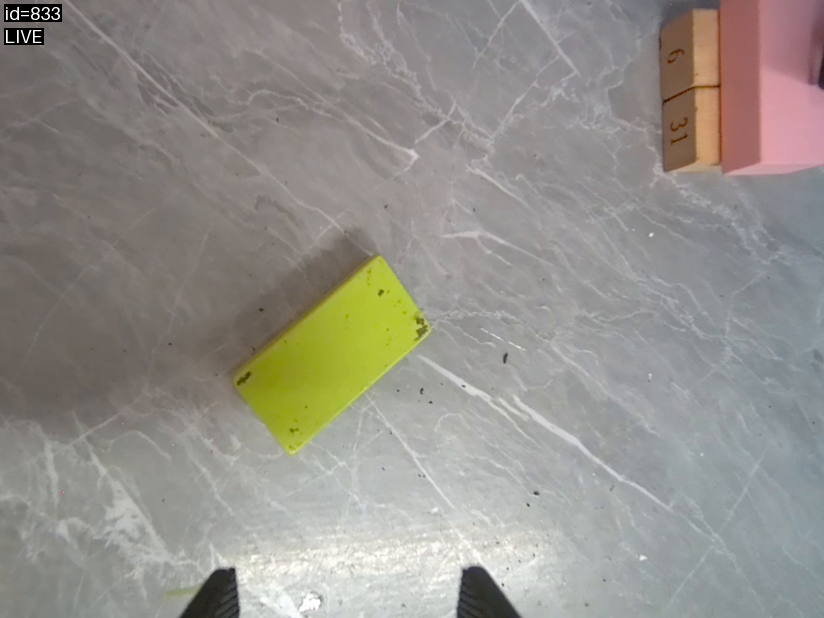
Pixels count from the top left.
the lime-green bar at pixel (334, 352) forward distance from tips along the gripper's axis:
69mm
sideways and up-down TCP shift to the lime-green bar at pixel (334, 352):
Left by 4mm / up by 15mm
